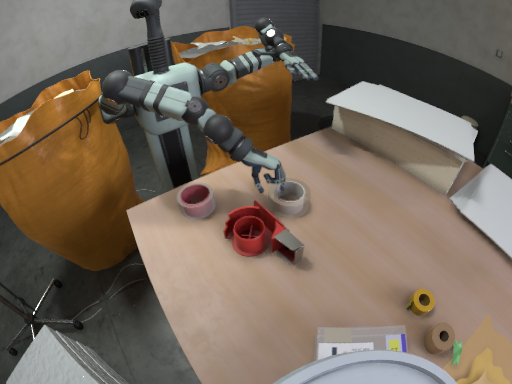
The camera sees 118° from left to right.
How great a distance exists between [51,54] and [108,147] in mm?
2267

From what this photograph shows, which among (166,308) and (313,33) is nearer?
(166,308)

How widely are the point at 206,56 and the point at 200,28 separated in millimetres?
2056

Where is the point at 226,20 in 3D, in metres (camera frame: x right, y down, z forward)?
(-0.397, -2.306, 2.766)

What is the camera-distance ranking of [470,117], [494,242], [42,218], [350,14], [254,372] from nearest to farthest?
[254,372] < [494,242] < [42,218] < [470,117] < [350,14]

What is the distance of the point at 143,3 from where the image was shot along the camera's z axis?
557mm

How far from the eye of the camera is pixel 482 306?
0.379 m

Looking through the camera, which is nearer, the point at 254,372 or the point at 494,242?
the point at 254,372

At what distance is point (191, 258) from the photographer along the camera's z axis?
554mm

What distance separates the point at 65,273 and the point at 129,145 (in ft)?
5.296

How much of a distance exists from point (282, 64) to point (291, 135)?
3.747 feet

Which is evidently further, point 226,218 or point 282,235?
point 226,218

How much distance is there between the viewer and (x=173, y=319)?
1.444 ft

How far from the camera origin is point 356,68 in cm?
348.9

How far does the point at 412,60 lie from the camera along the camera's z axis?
2611 millimetres

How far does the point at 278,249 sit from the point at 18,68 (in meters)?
3.253

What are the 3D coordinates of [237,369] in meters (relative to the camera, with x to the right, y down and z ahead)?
(-0.033, 0.320, 0.367)

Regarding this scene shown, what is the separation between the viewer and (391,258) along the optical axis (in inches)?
20.63

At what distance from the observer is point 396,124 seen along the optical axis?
67.7 centimetres

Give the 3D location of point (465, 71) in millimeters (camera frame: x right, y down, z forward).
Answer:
(2593, -1491, 2028)

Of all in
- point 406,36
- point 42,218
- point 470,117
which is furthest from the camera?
point 406,36

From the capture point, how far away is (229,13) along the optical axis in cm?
272.1

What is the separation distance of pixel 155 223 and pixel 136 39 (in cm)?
276.4
